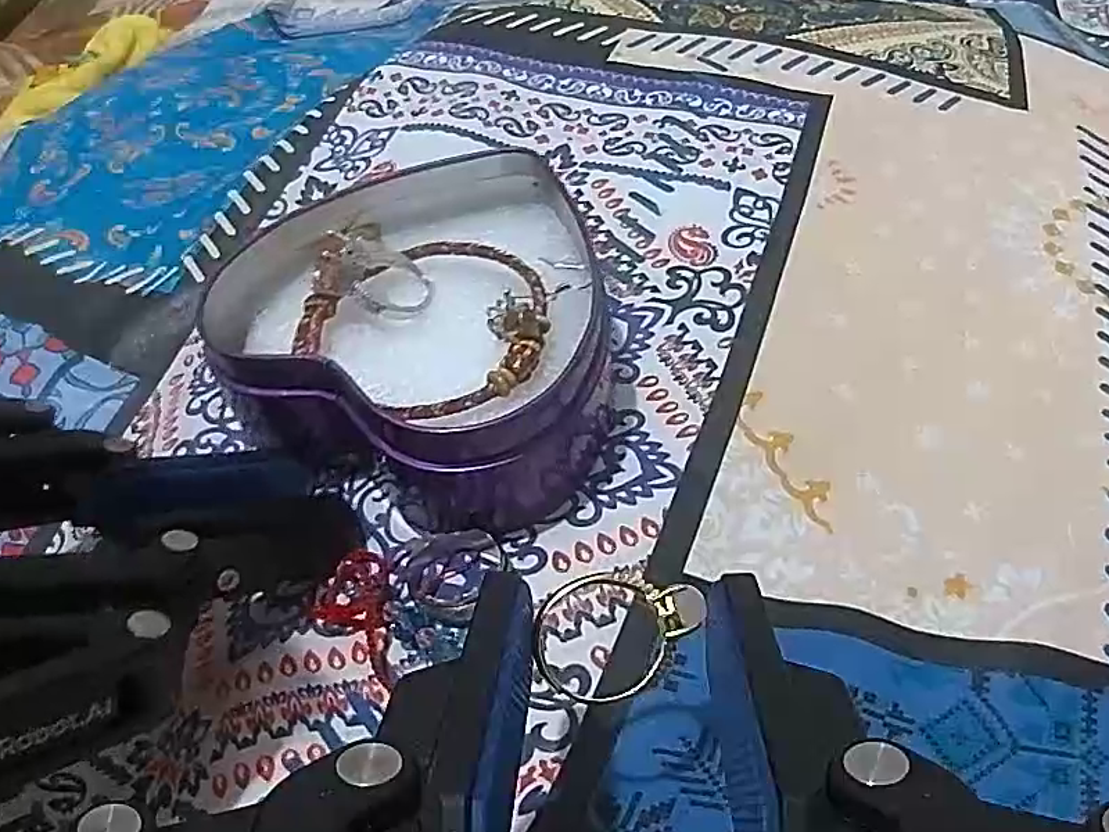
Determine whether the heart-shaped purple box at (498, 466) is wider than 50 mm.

yes

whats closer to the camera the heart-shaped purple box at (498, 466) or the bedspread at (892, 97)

heart-shaped purple box

